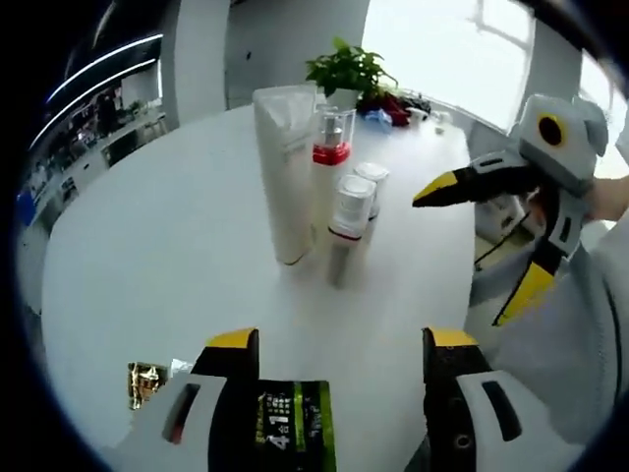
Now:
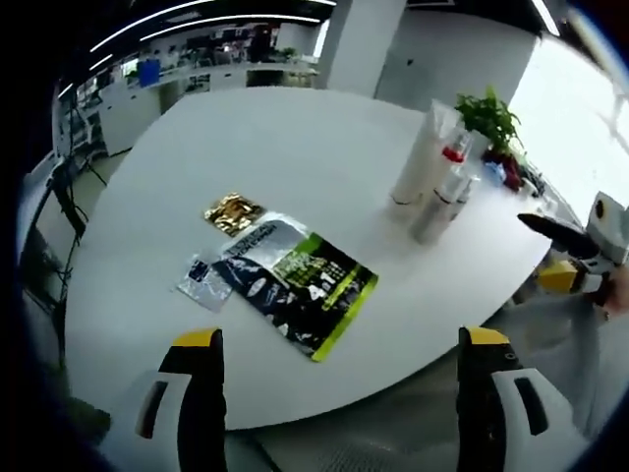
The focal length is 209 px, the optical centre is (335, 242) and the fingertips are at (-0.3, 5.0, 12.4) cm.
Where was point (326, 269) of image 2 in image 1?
[269, 410]
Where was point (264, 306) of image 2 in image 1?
out of view
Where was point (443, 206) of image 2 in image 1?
[353, 244]
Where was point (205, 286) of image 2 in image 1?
out of view
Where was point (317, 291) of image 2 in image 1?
[281, 440]
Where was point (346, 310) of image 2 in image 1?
[321, 438]
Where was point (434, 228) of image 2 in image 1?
[353, 264]
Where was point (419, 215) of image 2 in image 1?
[328, 258]
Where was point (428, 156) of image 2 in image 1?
[294, 185]
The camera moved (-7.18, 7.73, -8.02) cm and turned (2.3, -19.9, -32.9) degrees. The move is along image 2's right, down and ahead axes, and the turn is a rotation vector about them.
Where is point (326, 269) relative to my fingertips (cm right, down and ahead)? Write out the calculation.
In image 1: (269, 410)
Lens distortion: too large to triangulate
Estimated depth ≈ 22.7 cm
Right of the camera = (x − centre x) × depth ÷ focal length = (326 − 335) × 22.7 ÷ 209 = -1.0 cm
Down from the camera = (y − centre y) × depth ÷ focal length = (269 − 242) × 22.7 ÷ 209 = 2.9 cm
Offset = (right, down, depth) − fingertips = (-1.0, 2.9, 22.7) − (-0.3, 5.0, 12.4) = (-0.7, -2.1, 10.3) cm
Would the fingertips close on that exact spot? no
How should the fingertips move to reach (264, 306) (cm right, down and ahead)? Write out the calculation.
In image 1: out of view, so can't triangulate
Estimated depth ≈ 18.6 cm
Right of the camera ≈ -6.8 cm
Down from the camera ≈ 6.1 cm
Offset = (right, down, depth) − fingertips = (-6.8, 6.1, 18.6) − (-0.3, 5.0, 12.4) = (-6.5, 1.1, 6.2) cm
Would the fingertips close on that exact spot? no
